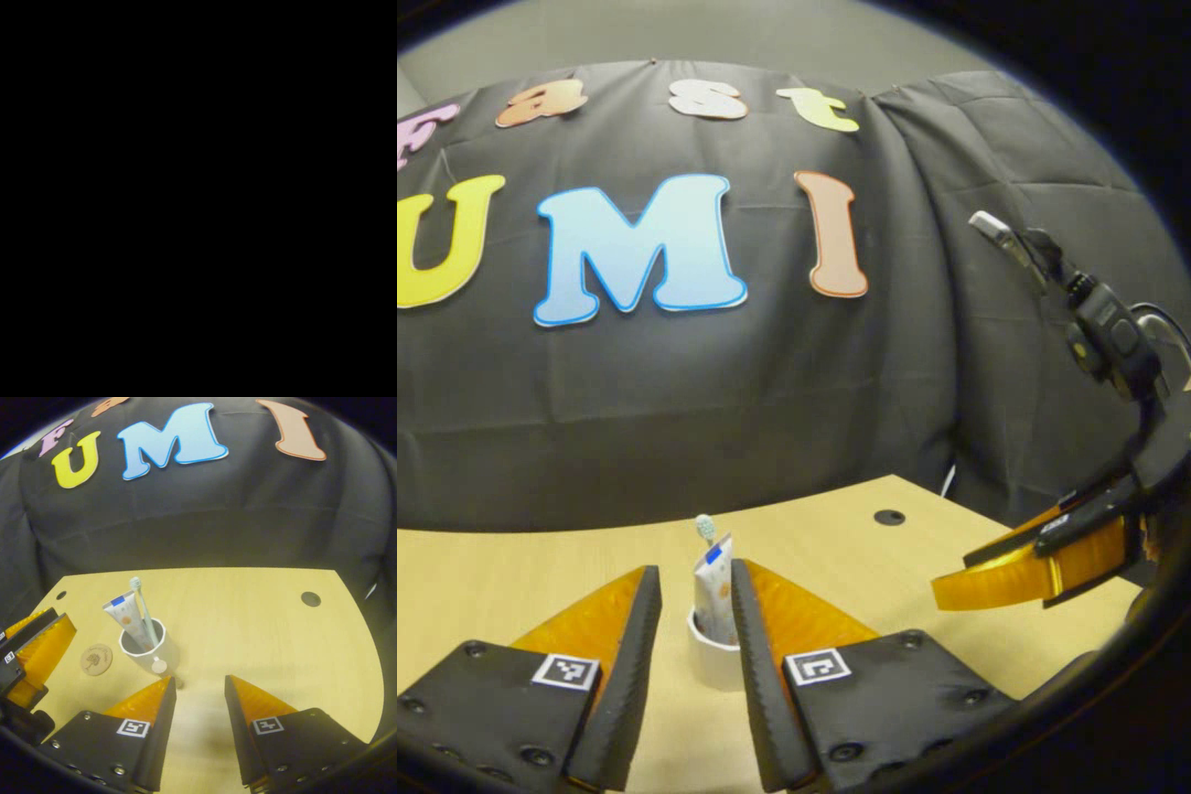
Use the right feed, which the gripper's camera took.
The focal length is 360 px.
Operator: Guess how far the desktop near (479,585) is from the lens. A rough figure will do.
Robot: about 27 centimetres
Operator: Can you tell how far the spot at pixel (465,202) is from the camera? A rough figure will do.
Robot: about 40 centimetres
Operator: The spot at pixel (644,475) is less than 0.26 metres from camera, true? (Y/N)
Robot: N
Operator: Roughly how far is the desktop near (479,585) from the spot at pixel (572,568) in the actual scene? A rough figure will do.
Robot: about 15 centimetres
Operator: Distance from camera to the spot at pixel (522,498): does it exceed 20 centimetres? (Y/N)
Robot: Y
